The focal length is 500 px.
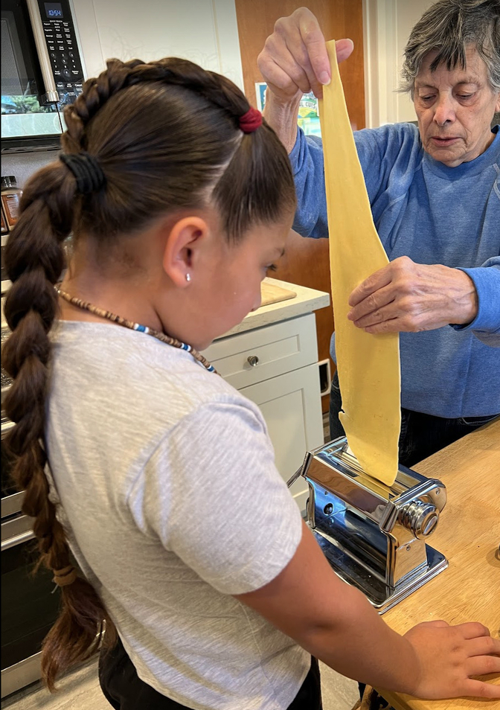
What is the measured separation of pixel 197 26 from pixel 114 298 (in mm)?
700

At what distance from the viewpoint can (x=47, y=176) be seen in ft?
1.32

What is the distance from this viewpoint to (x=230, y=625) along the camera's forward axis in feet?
1.59

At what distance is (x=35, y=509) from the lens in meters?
0.46

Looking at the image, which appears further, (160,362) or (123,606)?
(123,606)

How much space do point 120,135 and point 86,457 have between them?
0.85ft

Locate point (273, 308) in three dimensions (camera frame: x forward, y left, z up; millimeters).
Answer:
(1510, -71, 141)

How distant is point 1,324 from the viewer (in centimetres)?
50

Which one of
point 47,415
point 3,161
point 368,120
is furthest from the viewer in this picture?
point 3,161

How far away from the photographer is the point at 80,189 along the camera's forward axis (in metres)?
0.40

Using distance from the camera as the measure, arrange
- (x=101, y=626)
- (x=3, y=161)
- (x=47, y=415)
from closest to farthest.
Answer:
(x=47, y=415) → (x=101, y=626) → (x=3, y=161)

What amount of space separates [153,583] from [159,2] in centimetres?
86

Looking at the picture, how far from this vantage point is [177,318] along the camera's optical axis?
454 millimetres

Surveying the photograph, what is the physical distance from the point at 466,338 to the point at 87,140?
747mm

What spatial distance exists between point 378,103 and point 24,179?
42.3 inches

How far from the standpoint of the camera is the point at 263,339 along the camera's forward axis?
153 cm

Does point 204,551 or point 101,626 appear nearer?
point 204,551

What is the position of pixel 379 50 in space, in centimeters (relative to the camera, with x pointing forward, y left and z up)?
(107, -28, 66)

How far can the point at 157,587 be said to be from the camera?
1.47 ft

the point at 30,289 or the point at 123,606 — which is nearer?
the point at 30,289

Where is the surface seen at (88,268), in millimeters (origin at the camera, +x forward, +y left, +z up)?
(438, 142, 76)

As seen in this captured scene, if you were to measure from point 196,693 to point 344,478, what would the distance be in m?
0.29

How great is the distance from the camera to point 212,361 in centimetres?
146
